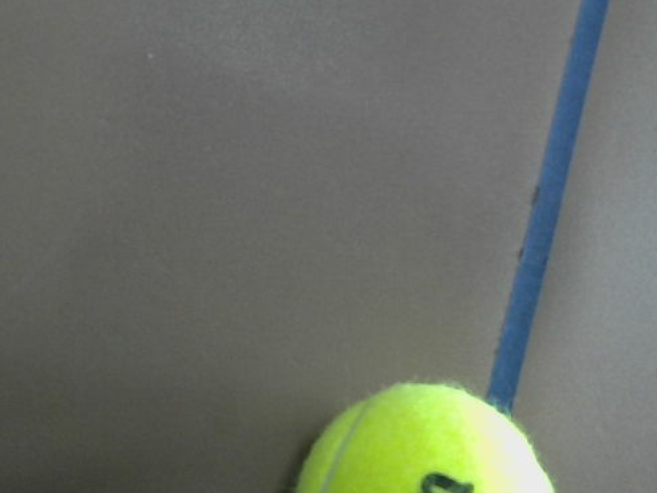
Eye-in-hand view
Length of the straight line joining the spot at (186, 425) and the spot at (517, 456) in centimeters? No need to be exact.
10 centimetres
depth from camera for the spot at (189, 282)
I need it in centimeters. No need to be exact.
The camera is 19 centimetres from the spot at (189, 282).
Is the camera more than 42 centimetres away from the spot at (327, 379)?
nope
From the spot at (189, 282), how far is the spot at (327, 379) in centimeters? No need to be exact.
Around 5 centimetres, point to point.
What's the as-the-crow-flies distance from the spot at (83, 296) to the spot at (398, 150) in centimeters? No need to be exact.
~11 centimetres
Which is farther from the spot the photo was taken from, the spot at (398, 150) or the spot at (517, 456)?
It's the spot at (398, 150).
